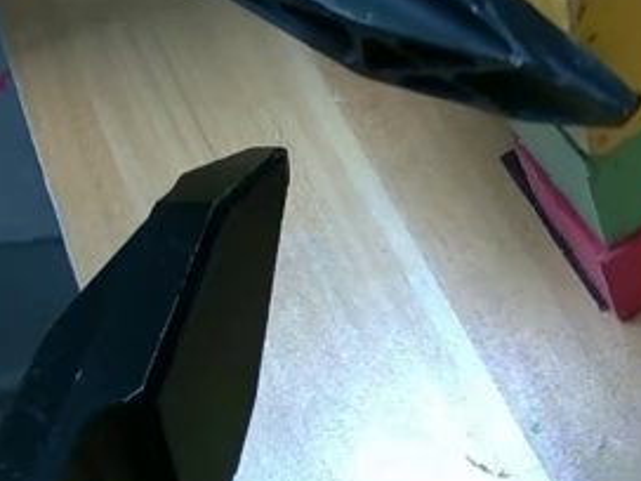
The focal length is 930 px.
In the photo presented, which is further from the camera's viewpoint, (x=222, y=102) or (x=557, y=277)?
(x=222, y=102)

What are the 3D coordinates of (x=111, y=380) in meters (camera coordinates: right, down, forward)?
(-0.017, 0.012, 0.086)

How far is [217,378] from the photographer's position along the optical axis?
0.335ft

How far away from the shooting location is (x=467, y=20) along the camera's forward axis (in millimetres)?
130

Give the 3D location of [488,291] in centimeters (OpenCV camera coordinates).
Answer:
(4.3, 1.3, 23.9)

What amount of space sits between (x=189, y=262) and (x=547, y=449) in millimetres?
144

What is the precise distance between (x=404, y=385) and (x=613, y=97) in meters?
0.125

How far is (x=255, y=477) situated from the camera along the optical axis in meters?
0.241

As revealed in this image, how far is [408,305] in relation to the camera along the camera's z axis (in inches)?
9.66

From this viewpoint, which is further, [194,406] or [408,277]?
[408,277]

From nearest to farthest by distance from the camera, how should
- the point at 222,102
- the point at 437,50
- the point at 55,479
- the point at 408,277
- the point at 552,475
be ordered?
the point at 55,479
the point at 437,50
the point at 552,475
the point at 408,277
the point at 222,102

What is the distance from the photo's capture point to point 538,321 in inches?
9.08

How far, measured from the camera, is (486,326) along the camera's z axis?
23.5 centimetres

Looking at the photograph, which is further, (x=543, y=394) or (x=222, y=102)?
(x=222, y=102)

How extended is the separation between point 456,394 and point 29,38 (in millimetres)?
201

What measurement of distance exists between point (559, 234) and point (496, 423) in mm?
50

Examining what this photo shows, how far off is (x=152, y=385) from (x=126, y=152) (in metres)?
0.223

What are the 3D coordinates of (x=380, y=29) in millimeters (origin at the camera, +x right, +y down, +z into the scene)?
(9, -31, 135)

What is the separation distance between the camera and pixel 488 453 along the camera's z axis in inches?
8.75

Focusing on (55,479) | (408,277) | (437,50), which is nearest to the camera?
(55,479)

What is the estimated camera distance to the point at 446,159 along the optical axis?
10.22 inches

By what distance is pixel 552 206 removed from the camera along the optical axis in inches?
8.42

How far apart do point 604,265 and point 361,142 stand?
0.319 ft
